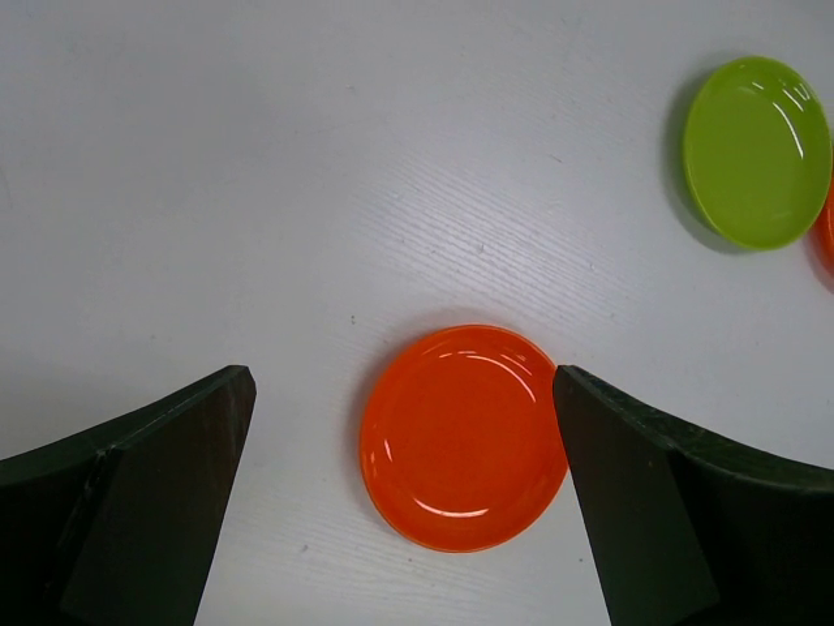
**Question:** Move the lime green plate @ column 757, row 140, not the camera: which way, horizontally, gets it centred in the image? Return JSON.
**Answer:** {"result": "left"}

**Question:** Taking the orange plate @ column 461, row 453 as reference, does the lime green plate @ column 757, row 140 lie to the right or left of it in the picture? Return JSON.
**Answer:** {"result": "right"}

**Question:** Determine whether the orange plate @ column 461, row 453 is down or up from the lime green plate @ column 757, row 140 in the image. Return JSON.
**Answer:** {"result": "down"}

